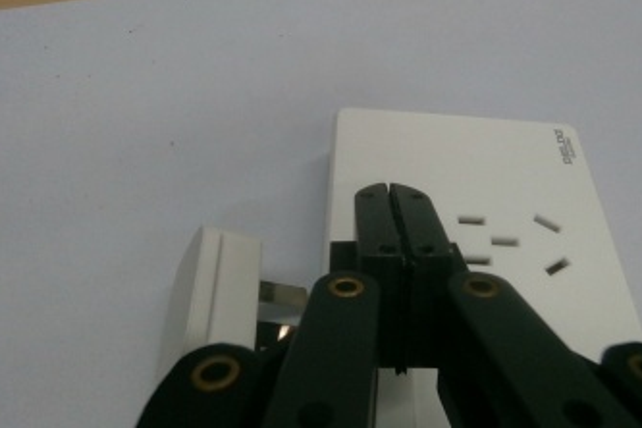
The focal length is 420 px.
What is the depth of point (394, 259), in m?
0.078
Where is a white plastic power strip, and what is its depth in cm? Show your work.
Location: (500, 170)
Edges: (335, 132), (618, 260)
Size in the image = √((618 - 335)² + (260 - 132)²) = 311 px
Physical size ≈ 9.4 cm
Distance from the camera = focal length × physical size / size in the image = 420 × 9.4 / 311 = 12.7 cm
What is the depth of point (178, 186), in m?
0.153
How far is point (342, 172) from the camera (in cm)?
13.1
